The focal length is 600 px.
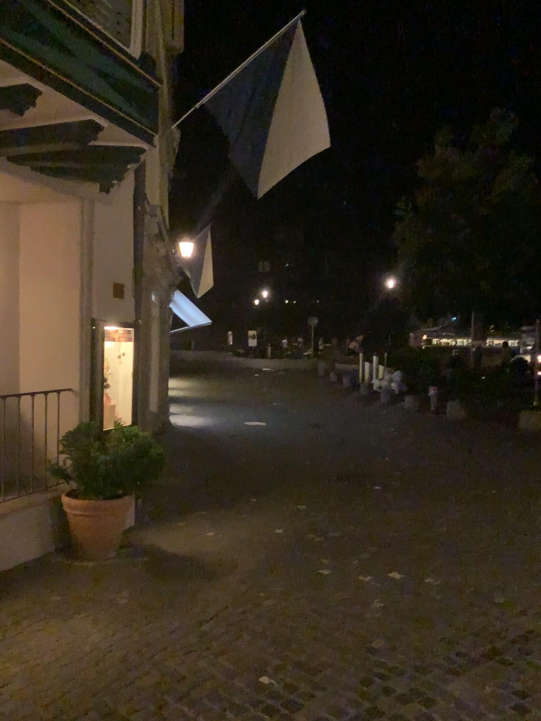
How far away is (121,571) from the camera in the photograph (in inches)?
172

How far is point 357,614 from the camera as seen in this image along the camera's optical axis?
3775mm

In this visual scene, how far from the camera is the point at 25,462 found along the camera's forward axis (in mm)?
4750

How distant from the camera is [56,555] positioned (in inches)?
184

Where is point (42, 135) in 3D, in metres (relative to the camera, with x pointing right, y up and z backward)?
(-1.43, 1.37, -3.76)

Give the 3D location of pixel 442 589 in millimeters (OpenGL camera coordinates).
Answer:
(1218, -1663, -4219)

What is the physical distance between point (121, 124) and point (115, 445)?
2361mm

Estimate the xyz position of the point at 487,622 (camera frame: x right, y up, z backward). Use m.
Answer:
(1.36, -1.68, -3.73)

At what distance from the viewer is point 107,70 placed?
147 inches

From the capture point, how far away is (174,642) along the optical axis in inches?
131

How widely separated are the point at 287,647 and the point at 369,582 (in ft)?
3.82

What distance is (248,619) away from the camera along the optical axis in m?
3.65

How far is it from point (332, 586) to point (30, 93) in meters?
3.69

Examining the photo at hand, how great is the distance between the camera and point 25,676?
2955 mm

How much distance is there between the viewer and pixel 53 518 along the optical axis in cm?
483
